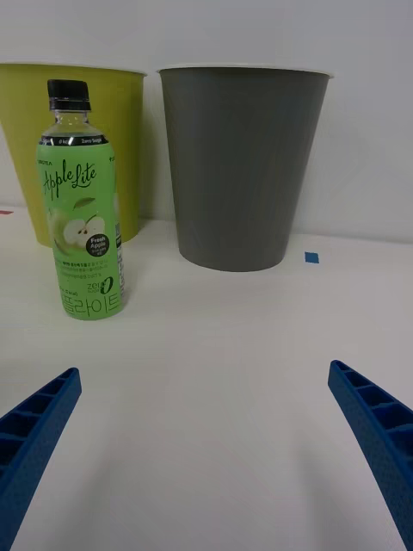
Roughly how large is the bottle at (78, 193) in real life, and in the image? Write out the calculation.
Actual size ≈ 20.3 cm
Opposite edges: (69, 80), (88, 319)
Size in pixels = √((88 - 69)² + (319 - 80)²) = 240 px
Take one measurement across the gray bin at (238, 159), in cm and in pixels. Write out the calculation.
Actual size ≈ 22.6 cm
Opposite edges: (245, 67), (245, 270)
Size in pixels = 270 - 67 = 203 px
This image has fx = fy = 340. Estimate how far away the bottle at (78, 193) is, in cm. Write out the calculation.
Depth = focal length · actual size / size in pixels = 340 · 20.3 / 240 = 28.8 cm
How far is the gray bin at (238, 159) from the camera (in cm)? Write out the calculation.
Depth = focal length · actual size / size in pixels = 340 · 22.6 / 203 = 37.9 cm
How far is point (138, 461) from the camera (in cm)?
20.4
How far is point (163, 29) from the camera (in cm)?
48.2
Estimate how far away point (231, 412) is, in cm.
24.0
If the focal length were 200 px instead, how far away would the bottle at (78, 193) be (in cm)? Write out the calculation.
Depth = focal length · actual size / size in pixels = 200 · 20.3 / 240 = 16.9 cm
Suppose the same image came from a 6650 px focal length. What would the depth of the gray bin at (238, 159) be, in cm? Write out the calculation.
Depth = focal length · actual size / size in pixels = 6650 · 22.6 / 203 = 740.3 cm
